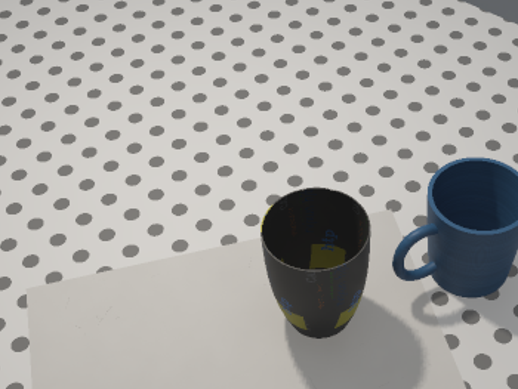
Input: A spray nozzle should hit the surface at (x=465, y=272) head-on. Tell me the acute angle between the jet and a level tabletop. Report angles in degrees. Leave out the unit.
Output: 5
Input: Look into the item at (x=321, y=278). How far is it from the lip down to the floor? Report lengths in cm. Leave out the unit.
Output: 11.5
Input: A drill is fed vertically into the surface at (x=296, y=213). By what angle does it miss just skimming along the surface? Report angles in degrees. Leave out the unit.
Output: 1
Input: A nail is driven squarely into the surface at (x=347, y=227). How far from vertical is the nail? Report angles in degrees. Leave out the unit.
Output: 87
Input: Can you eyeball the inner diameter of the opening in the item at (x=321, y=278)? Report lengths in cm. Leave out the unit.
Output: 8.5
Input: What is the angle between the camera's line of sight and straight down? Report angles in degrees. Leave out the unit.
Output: 43
